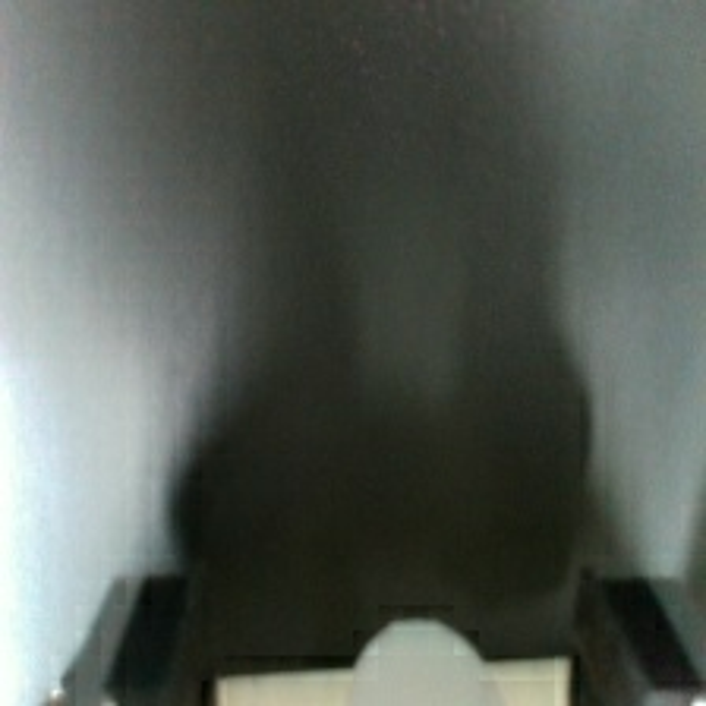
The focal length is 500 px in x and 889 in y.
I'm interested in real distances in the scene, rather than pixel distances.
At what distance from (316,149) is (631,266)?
1.98 inches

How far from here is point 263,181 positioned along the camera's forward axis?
71mm

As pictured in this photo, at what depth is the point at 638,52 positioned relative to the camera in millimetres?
70

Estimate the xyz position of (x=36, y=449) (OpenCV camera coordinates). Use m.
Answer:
(-0.050, 0.009, 0.078)

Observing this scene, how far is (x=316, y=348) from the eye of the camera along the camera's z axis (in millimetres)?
78

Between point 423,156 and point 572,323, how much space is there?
1.16 inches

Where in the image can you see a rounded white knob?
[411,669]

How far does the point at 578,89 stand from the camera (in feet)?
0.232

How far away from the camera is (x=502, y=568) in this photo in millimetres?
92

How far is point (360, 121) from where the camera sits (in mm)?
69

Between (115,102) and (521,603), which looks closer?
(115,102)

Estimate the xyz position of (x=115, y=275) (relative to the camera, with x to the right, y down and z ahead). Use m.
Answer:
(-0.035, -0.006, 0.072)

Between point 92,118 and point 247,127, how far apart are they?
20 mm

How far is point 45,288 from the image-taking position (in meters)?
0.072

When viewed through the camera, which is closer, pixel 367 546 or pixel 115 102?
pixel 115 102

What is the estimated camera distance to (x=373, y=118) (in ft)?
0.228
